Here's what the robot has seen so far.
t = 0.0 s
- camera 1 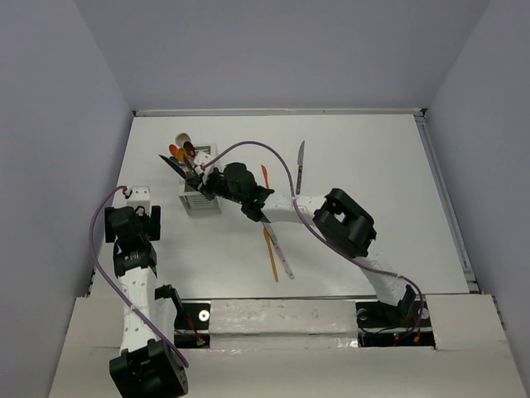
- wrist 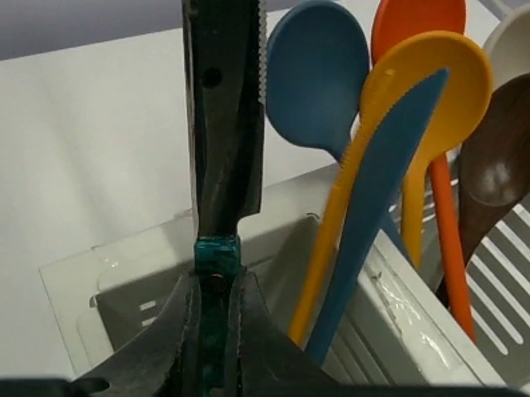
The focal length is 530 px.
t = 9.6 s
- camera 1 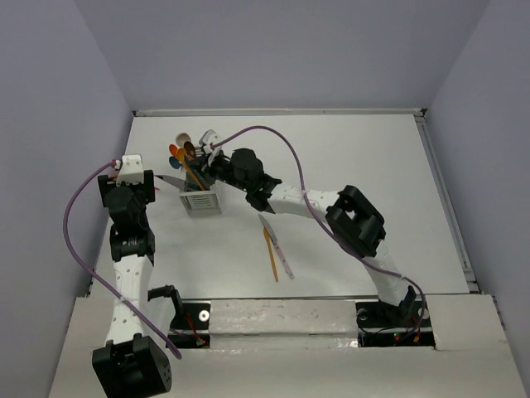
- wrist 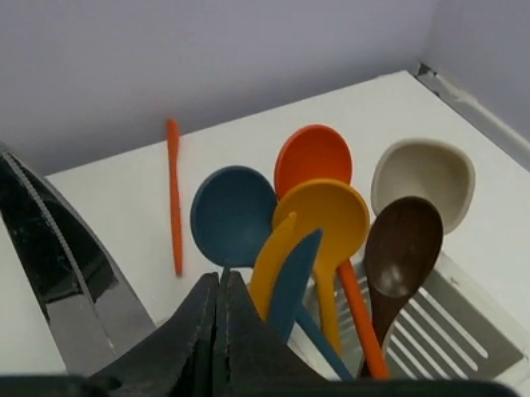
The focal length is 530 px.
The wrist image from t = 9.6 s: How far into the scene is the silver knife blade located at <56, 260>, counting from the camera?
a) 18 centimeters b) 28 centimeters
a)
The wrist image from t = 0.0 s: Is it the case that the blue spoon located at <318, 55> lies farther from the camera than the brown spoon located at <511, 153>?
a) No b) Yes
a)
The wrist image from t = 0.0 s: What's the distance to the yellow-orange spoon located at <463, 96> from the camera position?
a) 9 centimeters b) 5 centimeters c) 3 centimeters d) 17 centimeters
d)
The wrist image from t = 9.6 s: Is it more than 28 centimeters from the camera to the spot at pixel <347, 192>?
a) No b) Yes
a)
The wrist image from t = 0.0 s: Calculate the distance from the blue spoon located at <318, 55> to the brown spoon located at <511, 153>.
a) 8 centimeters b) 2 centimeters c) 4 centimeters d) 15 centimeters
a)
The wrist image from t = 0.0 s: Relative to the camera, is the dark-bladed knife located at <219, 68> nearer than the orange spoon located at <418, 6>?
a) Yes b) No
a)
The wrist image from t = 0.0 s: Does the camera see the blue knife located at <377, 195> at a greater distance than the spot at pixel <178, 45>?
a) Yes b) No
b)
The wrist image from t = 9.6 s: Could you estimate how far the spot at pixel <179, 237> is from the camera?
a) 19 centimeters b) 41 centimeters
b)
